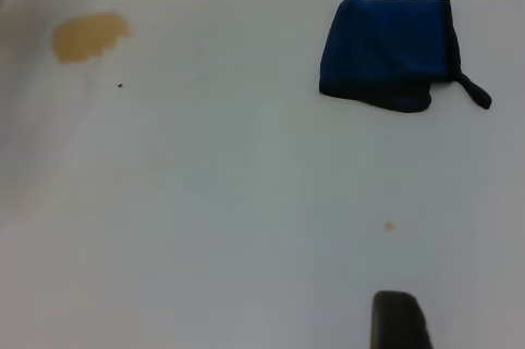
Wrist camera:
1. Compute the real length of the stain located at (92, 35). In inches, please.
2.9
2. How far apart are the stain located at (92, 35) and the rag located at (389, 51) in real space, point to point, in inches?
10.9
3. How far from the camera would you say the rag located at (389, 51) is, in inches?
23.5
